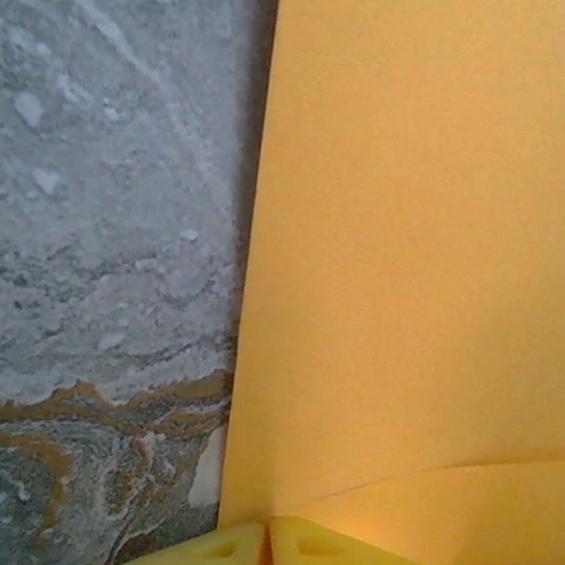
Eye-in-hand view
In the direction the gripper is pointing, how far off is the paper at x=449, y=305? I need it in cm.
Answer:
approximately 2.5 cm
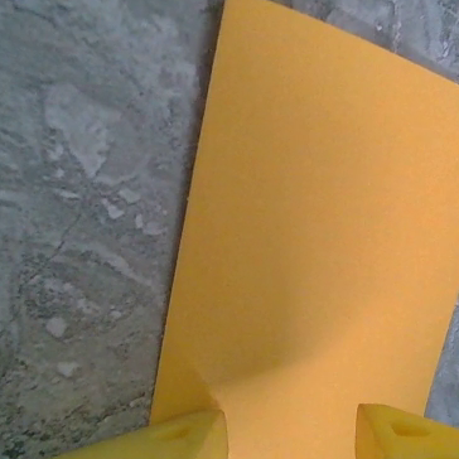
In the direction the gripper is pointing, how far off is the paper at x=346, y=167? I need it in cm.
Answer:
approximately 2.1 cm
